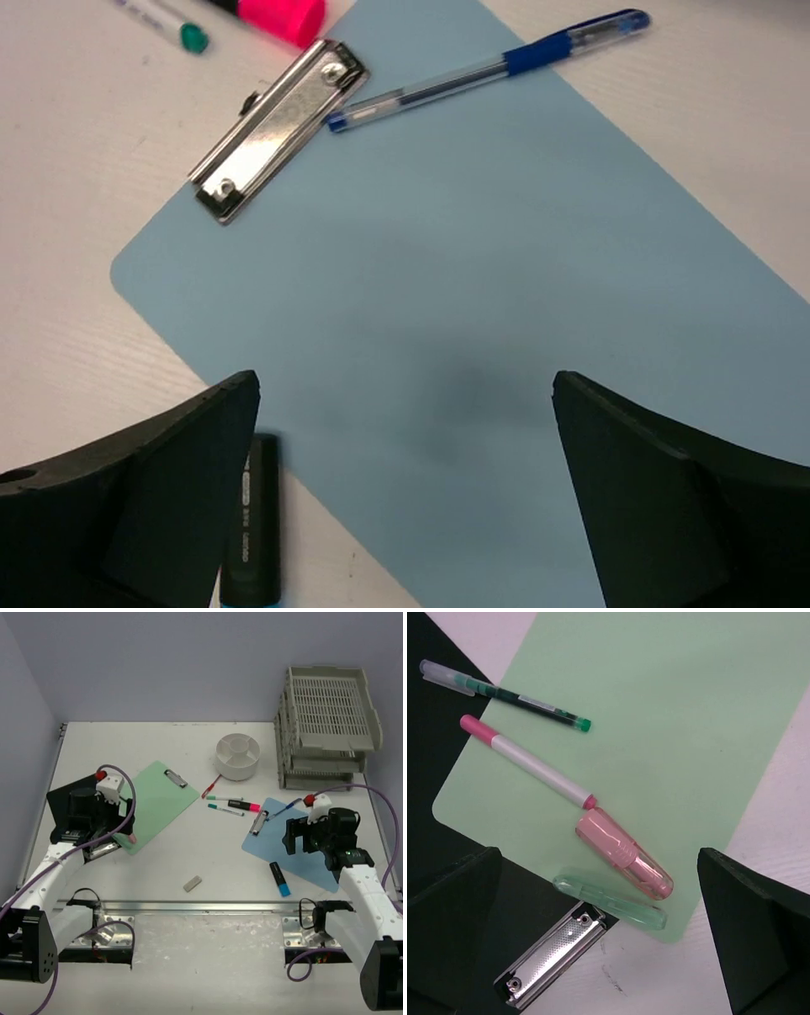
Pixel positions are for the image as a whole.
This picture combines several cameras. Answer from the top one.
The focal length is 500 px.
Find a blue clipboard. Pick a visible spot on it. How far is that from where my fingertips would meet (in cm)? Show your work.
Where the fingertips would meet: pixel (404, 386), depth ≈ 14.9 cm
Blue clipboard: pixel (507, 316), depth ≈ 22.3 cm
Forward = object depth - fingertip depth = 22.3 - 14.9 = 7.4 cm
Right of the fingertips ≈ 4.5 cm
Down from the fingertips ≈ -1.9 cm
Distance = √(forward² + right² + down²) = √(7.4² + 4.5² + (-1.9)²) = 8.9 cm
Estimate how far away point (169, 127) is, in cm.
23.6
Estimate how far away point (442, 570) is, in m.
0.22
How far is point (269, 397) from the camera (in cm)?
22.9
